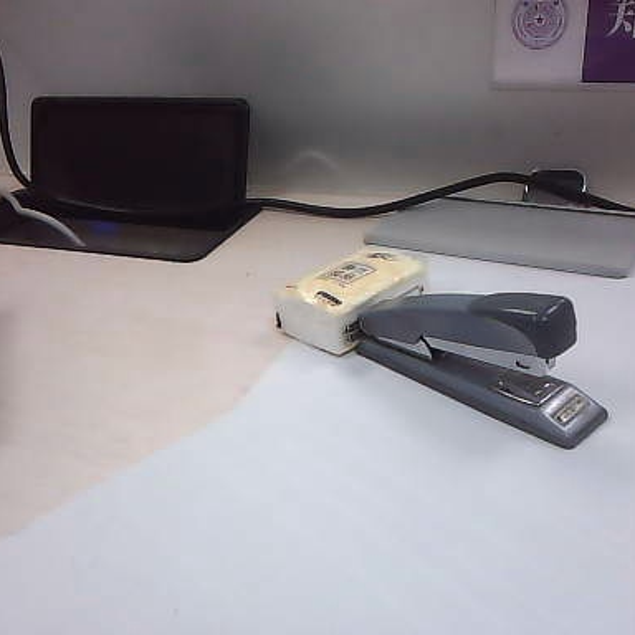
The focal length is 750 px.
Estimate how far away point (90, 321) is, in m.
0.485
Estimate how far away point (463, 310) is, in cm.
35.5
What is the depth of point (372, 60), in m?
0.569
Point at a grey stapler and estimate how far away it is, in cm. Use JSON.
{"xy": [483, 351], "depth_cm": 35.7}
